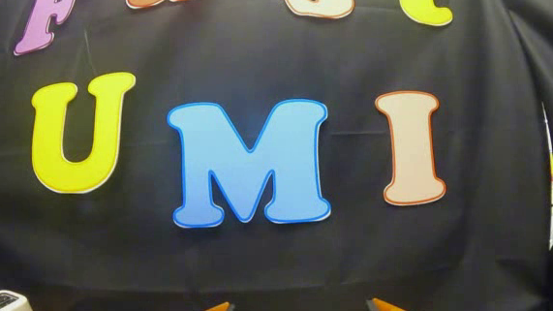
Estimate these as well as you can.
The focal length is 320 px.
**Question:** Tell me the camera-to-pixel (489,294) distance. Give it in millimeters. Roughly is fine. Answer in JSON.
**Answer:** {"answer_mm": 569}

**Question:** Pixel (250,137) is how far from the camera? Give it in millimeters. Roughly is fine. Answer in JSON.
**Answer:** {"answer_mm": 657}

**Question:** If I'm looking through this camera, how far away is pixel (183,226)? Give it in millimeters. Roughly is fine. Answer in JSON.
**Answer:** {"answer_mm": 641}

